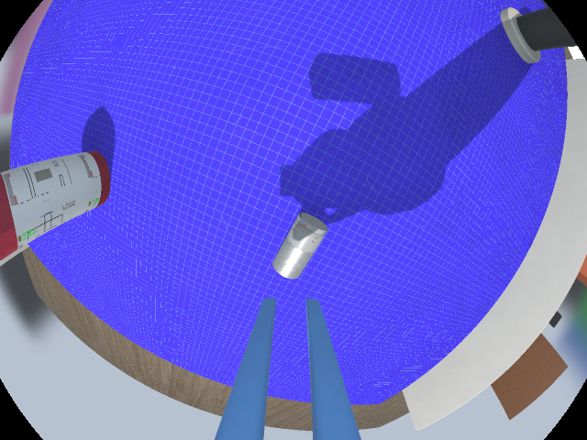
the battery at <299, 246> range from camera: 15.5 centimetres
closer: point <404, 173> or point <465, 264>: point <404, 173>
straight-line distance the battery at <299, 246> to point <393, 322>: 17.9 centimetres
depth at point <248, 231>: 17.9 centimetres
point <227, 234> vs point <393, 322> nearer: point <227, 234>
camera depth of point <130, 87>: 12.9 centimetres
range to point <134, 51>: 11.4 centimetres
